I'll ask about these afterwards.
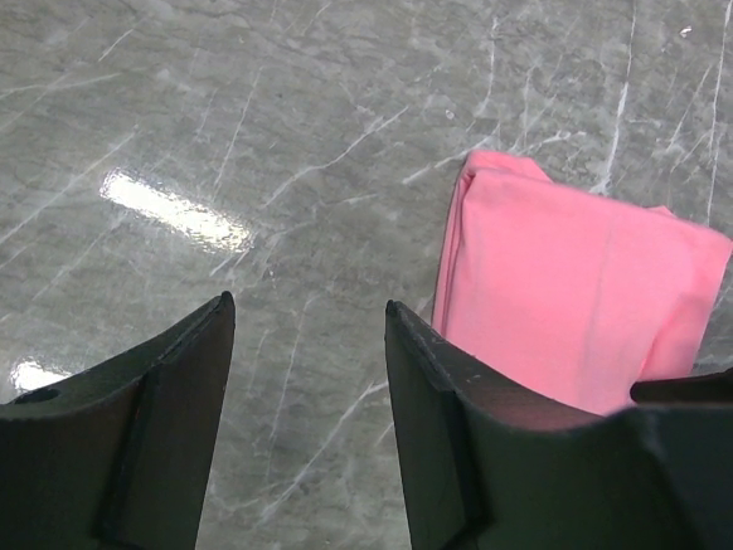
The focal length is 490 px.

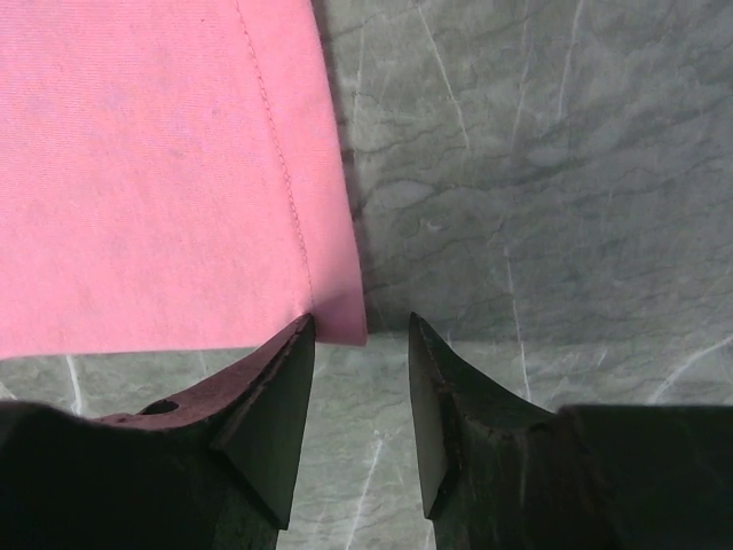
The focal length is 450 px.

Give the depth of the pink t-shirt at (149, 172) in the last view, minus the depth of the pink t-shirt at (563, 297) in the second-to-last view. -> -24.5 centimeters
